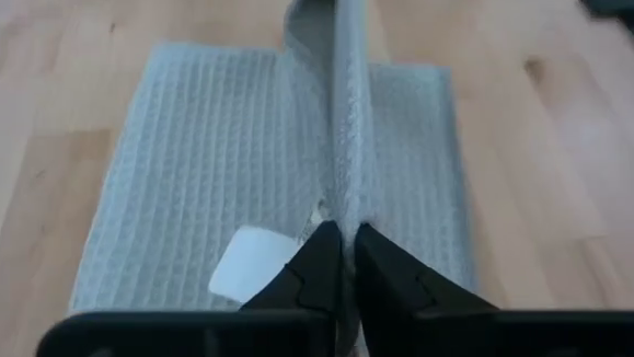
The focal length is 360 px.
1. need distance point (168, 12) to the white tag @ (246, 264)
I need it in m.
Roughly 0.204 m in a straight line.
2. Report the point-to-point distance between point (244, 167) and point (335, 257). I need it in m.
My estimate is 0.134 m.
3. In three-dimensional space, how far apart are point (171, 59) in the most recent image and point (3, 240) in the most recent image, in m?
Approximately 0.143 m.
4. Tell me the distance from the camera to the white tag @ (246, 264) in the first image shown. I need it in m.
Somewhere near 0.178 m.
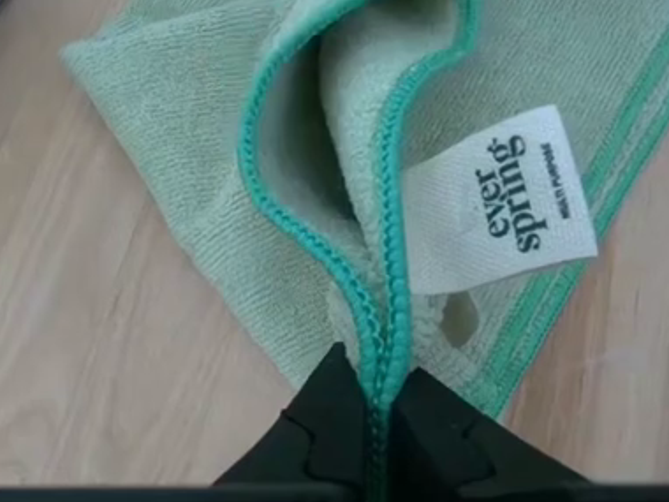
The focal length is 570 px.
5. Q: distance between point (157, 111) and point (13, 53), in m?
Roughly 0.075 m.
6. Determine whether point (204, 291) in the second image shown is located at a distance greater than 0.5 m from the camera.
no
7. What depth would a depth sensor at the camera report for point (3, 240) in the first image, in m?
It's about 0.181 m away.
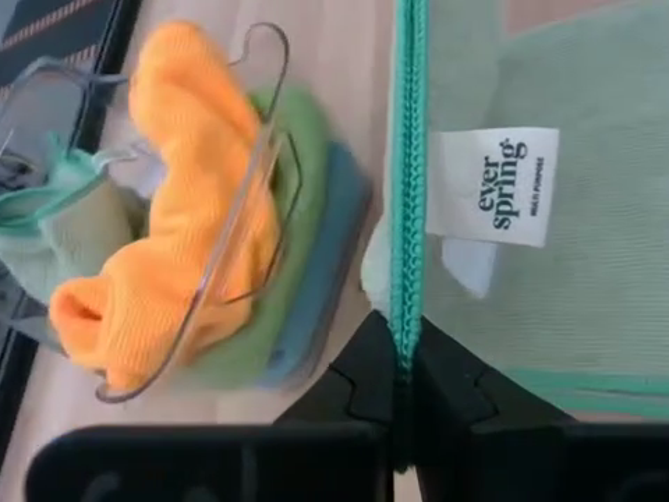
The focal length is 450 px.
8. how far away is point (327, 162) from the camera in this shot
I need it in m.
The camera is 0.235 m from point (327, 162).
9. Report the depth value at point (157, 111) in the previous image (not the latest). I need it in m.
Roughly 0.209 m from the viewpoint.
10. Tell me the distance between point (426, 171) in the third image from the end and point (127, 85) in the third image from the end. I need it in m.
~0.198 m
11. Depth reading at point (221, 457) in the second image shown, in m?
The depth is 0.181 m.
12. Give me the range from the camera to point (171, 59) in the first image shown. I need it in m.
Looks like 0.239 m.
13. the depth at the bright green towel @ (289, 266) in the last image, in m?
Roughly 0.212 m.
